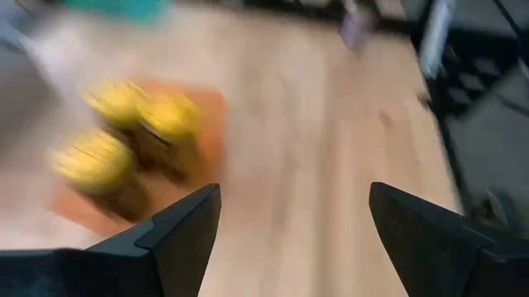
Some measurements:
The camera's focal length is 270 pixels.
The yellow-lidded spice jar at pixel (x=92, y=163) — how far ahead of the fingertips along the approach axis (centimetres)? Approx. 10.2 centimetres.
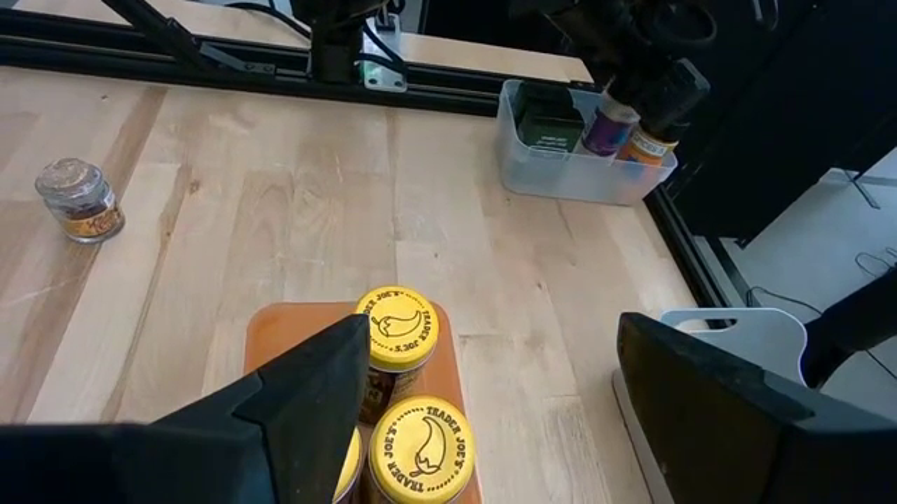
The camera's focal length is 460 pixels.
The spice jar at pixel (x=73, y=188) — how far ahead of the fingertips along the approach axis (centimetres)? Approx. 22.1 centimetres.
